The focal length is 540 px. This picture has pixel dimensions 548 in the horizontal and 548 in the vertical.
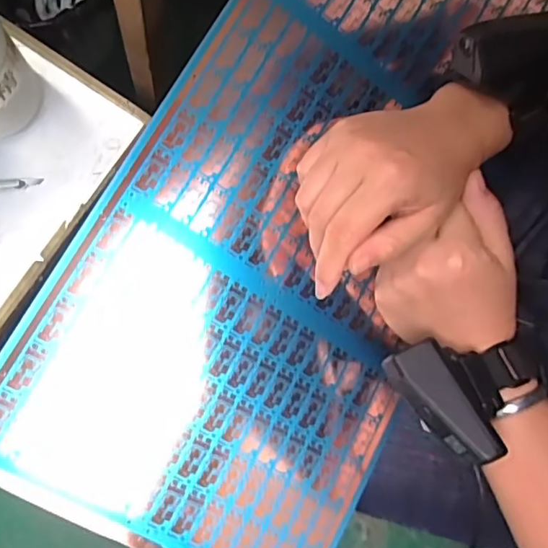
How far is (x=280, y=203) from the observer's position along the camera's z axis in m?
0.347

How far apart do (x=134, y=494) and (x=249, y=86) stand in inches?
9.89

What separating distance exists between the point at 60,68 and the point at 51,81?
1.4cm

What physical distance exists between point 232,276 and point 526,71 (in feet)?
0.661

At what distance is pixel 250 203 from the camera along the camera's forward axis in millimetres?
337

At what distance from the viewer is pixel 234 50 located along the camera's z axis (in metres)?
0.316

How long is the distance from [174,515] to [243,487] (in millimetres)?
45

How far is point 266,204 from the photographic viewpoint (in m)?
0.342

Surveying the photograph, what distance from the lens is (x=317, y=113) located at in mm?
345

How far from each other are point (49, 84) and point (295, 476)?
34.2 centimetres

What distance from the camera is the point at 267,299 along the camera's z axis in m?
0.350

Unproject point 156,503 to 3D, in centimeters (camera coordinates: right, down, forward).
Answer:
(-7.1, 13.2, 33.0)

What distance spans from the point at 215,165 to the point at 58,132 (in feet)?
0.553

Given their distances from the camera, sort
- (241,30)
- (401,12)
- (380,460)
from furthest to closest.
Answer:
(380,460)
(401,12)
(241,30)

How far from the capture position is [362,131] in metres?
0.323

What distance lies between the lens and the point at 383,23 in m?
0.354

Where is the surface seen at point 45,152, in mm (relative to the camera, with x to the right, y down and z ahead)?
(-184, -98, 404)

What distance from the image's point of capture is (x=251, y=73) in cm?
32.1

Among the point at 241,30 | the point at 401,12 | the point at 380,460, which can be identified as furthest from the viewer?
the point at 380,460

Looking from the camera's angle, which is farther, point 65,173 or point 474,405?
point 65,173

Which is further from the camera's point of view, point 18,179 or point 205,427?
point 18,179

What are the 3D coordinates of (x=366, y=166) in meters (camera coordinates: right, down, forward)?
(0.050, -0.062, 0.307)

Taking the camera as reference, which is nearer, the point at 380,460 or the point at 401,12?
the point at 401,12
